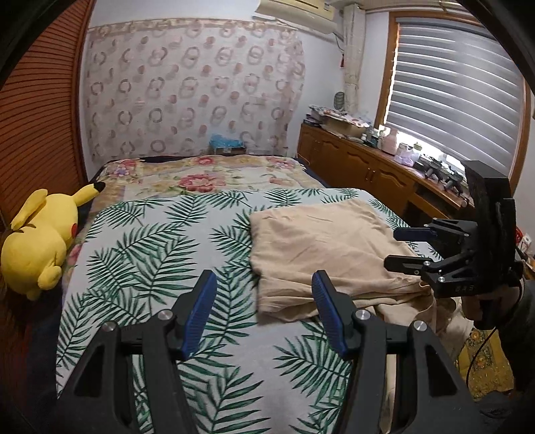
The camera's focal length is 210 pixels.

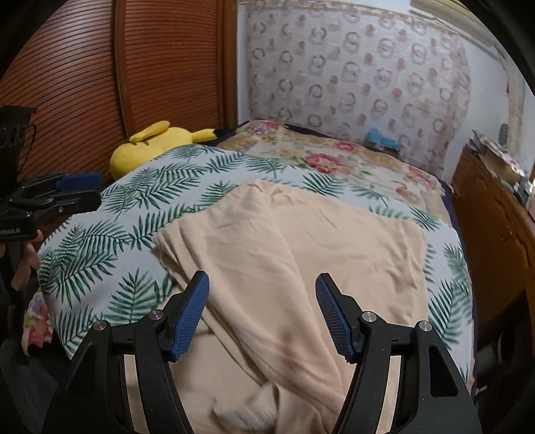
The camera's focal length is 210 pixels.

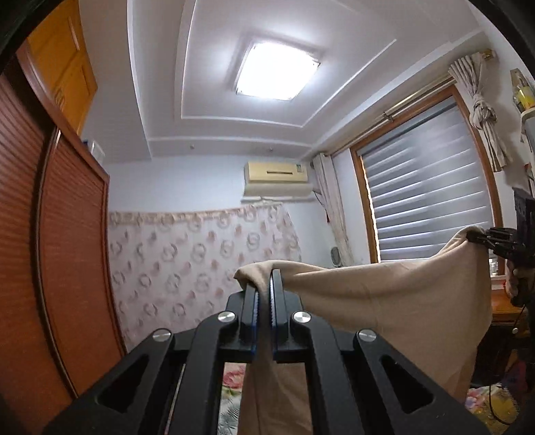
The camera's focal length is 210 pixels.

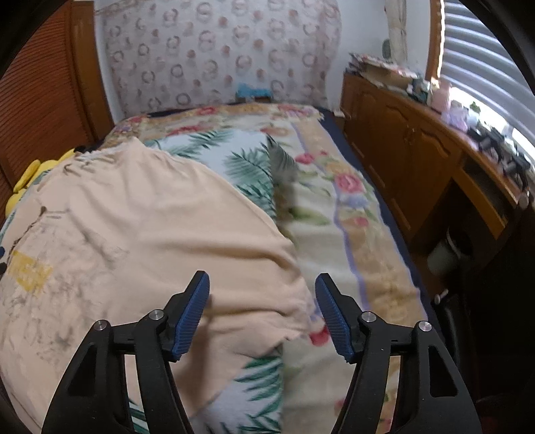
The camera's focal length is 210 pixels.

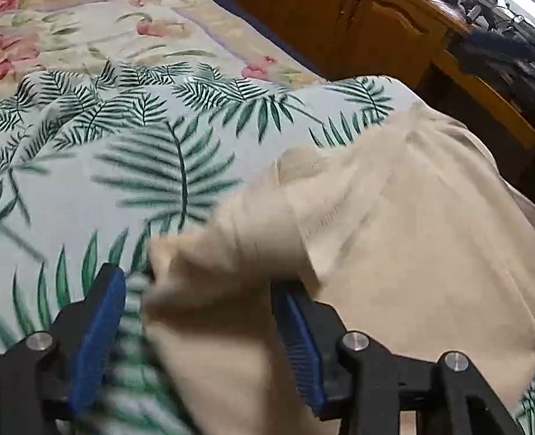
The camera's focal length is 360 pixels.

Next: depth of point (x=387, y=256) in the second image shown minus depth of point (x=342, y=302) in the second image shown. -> About 5.0 inches further away.
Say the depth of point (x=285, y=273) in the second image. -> 7.0 inches.
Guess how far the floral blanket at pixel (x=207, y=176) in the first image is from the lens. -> Somewhere near 45.2 inches.
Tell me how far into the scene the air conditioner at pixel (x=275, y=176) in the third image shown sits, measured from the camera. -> 96.5 inches from the camera.
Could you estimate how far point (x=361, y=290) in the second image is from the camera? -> Close to 7.4 inches.
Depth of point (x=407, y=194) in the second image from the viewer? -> About 33.3 inches from the camera.
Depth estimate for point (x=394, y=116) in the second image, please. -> 55.5 inches, roughly.
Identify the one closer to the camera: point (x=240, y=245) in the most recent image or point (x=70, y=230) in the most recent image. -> Pretty sure it's point (x=240, y=245) in the most recent image.
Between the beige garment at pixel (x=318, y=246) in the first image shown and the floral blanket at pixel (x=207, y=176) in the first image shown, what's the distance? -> About 40.0 inches.
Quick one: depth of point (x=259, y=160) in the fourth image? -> 10.0 inches.
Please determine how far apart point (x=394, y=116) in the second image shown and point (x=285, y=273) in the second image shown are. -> Close to 78.2 inches.
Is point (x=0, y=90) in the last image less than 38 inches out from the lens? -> Yes.
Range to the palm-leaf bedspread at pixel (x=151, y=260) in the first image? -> About 9.7 inches.
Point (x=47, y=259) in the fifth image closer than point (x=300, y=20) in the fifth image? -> Yes.
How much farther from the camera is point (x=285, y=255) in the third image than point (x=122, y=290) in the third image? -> 30.6 inches.
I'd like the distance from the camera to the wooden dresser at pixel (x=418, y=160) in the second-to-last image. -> That's 33.1 inches.
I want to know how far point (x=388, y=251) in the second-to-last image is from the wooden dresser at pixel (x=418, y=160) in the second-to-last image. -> Somewhere around 29.7 inches.
